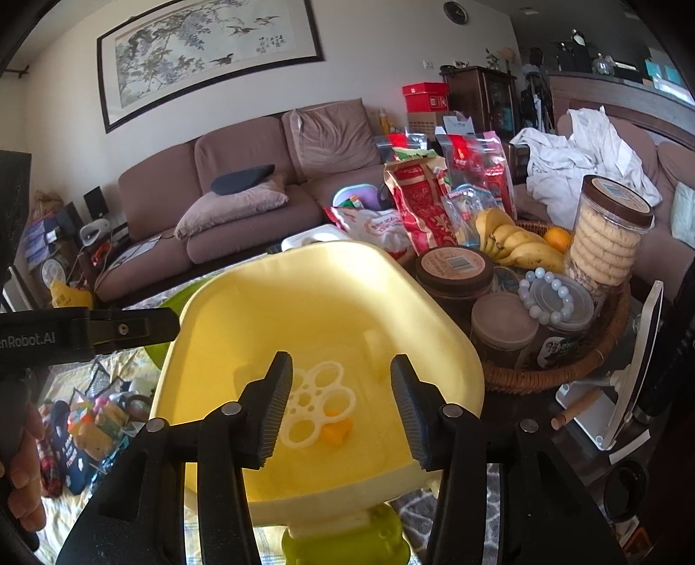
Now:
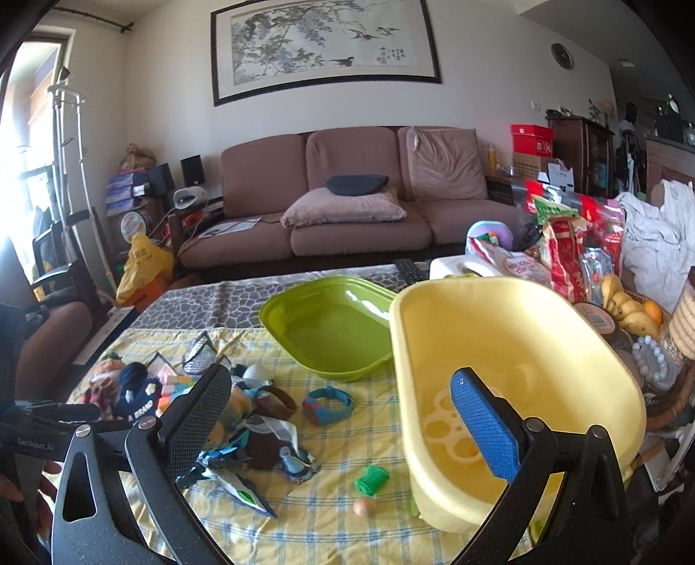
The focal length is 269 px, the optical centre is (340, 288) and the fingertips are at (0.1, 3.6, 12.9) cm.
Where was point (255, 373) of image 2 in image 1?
[134, 386]
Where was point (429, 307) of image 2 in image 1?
[240, 294]
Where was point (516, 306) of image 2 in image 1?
[337, 271]
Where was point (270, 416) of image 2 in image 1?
[137, 420]
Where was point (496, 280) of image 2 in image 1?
[306, 249]
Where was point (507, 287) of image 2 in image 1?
[319, 254]
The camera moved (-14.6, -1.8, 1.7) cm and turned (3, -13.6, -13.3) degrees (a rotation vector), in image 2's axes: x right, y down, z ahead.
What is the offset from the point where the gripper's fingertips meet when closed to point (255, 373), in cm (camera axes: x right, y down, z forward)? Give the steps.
Match in image 1: (134, 386)
Lens distortion: too large to triangulate
Depth ~ 34.9 cm
Right of the camera ~ -12.0 cm
Down from the camera ~ 11.8 cm
Offset = (right, down, depth) - fingertips = (-12.0, 11.8, 34.9) - (0.1, 3.6, 12.9) = (-12.1, 8.2, 22.0) cm
Would the fingertips close on that exact spot? no
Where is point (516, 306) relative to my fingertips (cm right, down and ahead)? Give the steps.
Match in image 1: (337, 271)
Lens distortion: too large to triangulate
Depth ~ 27.7 cm
Right of the camera ~ 21.5 cm
Down from the camera ~ 2.1 cm
Offset = (right, down, depth) - fingertips = (21.5, 2.1, 27.7) - (0.1, 3.6, 12.9) = (21.4, -1.5, 14.8) cm
Would the fingertips close on that exact spot? no
